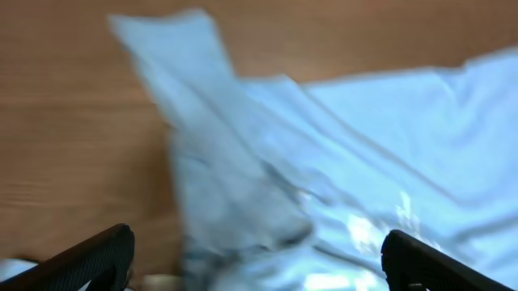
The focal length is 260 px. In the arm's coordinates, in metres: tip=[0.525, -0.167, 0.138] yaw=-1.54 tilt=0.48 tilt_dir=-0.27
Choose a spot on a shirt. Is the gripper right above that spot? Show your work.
Shirt: at (243, 186)
Going straight down, the gripper lands at: (234, 183)
Gap right in the picture ≈ 0.007 m
Gap up in the picture ≈ -0.002 m
Picture right, in the arm's axes = (cos(yaw), sin(yaw)) = (cos(-1.54), sin(-1.54)) = (0.031, -1.000)
Picture up, in the arm's axes = (-sin(yaw), cos(yaw)) = (1.000, 0.031)
Move = gap right * picture right + gap up * picture up = 0.007 * (0.031, -1.000) + (-0.002) * (1.000, 0.031) = (-0.002, -0.007) m
Target = tip + move = (0.525, -0.167) + (-0.002, -0.007) = (0.523, -0.174) m
Distance to move = sqrt((-0.002)^2 + (-0.007)^2) = 0.007 m
Lined up (within 0.02 m)? 0.007 < 0.02, so yes
